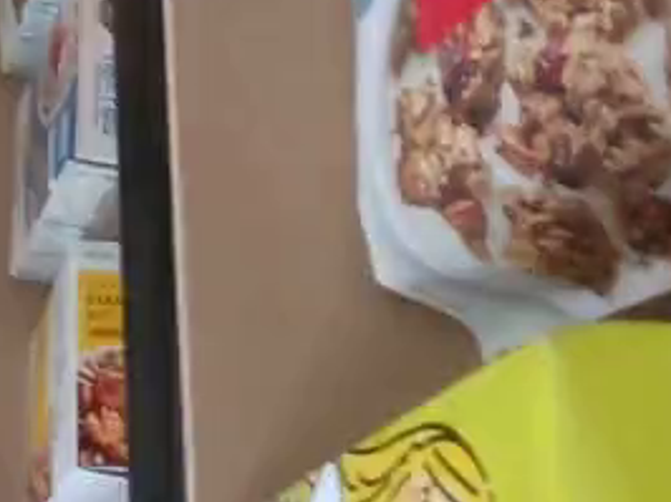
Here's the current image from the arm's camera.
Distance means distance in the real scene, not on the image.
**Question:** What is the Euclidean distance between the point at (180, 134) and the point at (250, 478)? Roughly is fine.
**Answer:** 87 mm.

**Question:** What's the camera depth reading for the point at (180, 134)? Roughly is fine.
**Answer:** 373 mm.

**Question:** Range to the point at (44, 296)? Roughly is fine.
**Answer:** 1038 mm.

